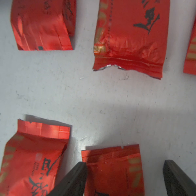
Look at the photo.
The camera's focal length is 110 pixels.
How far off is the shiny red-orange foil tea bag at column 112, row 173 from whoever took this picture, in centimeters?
8.6 cm
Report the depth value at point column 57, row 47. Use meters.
0.108 m
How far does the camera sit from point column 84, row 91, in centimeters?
10.7 cm
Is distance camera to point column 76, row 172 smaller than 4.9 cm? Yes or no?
no
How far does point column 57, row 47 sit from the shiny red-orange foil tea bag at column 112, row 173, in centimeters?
11.2 cm
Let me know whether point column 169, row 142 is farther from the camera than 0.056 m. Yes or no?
yes
